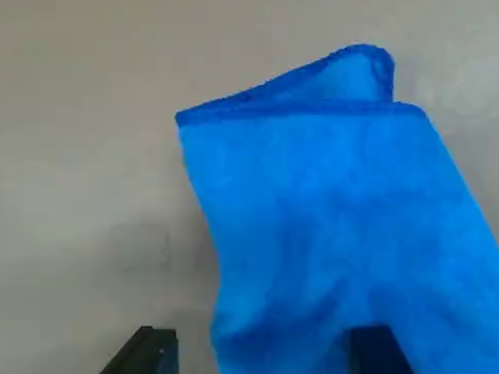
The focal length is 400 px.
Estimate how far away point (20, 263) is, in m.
0.21
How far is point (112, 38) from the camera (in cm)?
19.2
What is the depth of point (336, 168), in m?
0.15
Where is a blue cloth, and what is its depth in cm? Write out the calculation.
Pixel: (347, 223)
Edge pixels: (212, 329), (486, 224)
Apparent size = sqrt((486 - 212)^2 + (329 - 224)^2) = 293 px
Real size ≈ 11.6 cm
Distance = focal length * real size / apparent size = 400 * 11.6 / 293 = 15.8 cm
